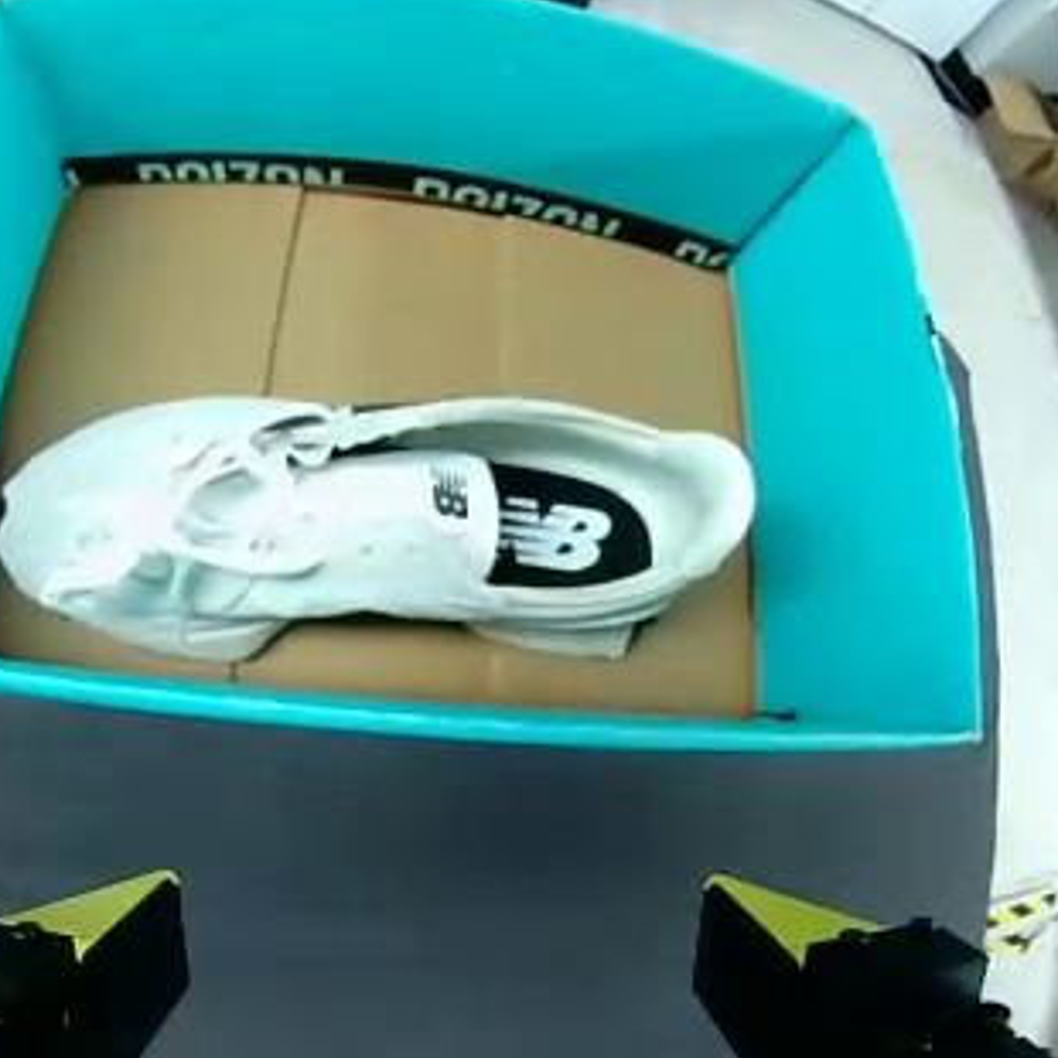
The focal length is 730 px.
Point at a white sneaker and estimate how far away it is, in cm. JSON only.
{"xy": [373, 523], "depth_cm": 23.6}
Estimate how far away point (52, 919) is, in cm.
7.9
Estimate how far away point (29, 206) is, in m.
0.273
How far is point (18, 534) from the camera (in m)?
0.250
